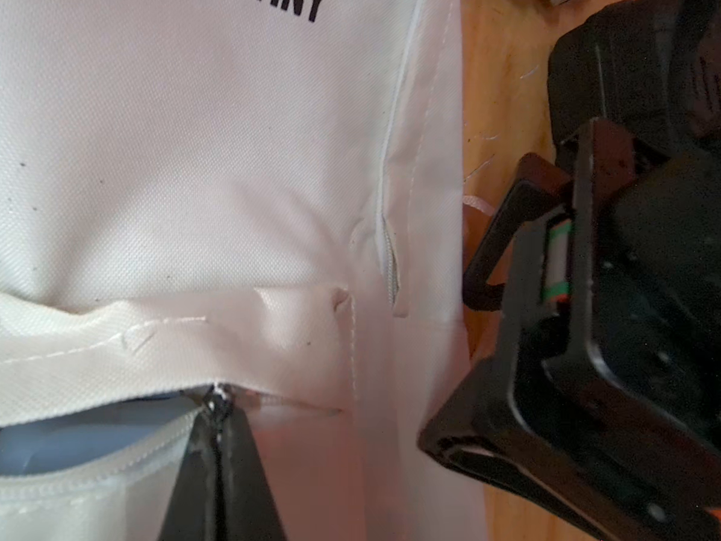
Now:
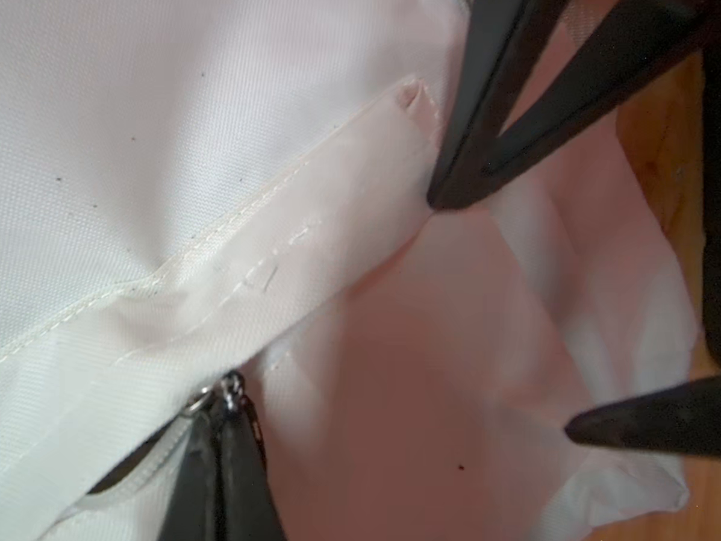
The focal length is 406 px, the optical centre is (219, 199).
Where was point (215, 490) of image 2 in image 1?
on the gripper
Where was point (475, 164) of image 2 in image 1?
moved
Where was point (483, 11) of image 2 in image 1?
moved
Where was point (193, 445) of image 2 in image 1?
on the gripper
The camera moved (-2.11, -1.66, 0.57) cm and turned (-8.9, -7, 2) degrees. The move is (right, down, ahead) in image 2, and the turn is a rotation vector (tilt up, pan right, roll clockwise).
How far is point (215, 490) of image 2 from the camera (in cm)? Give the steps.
Same point in image 1: it moves with the camera, so can't triangulate
Depth ≈ 7.0 cm
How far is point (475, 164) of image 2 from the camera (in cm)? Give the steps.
Same point in image 1: it moved, so can't triangulate
Depth ≈ 10.4 cm
